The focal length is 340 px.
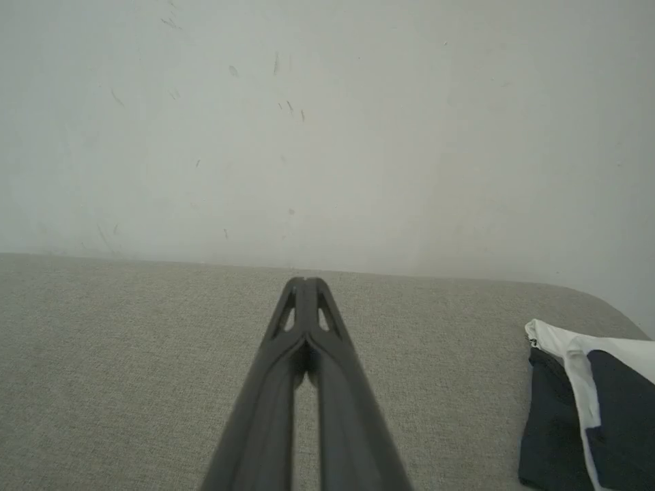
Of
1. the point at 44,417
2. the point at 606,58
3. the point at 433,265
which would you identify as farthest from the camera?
the point at 433,265

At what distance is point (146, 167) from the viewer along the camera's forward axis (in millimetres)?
557

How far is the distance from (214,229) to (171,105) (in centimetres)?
21.4

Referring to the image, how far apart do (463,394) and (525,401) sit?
1.90 inches

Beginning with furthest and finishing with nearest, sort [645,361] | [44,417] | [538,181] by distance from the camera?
[538,181] > [645,361] > [44,417]

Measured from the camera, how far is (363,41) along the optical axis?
1.427 ft

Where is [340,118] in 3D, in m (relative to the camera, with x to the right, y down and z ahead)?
(0.018, -0.181, 0.484)

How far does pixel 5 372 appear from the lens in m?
0.27

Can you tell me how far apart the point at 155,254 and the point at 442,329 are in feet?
1.79

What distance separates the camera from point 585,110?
44.4 centimetres

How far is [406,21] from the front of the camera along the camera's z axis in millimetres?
420

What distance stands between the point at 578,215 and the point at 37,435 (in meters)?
0.67

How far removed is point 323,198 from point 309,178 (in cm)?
4.0

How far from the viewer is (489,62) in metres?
0.43

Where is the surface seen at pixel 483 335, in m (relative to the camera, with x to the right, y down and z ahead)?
(0.154, 0.090, 0.344)

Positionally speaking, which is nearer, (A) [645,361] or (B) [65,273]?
(A) [645,361]

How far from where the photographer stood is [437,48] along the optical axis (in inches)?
16.91

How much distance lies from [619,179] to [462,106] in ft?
0.80

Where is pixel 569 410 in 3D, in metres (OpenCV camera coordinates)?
(0.176, 0.121, 0.250)

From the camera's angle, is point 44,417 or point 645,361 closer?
point 44,417

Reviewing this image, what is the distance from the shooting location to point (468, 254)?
1.835ft

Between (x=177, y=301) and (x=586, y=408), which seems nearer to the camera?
(x=586, y=408)

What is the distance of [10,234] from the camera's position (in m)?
0.68
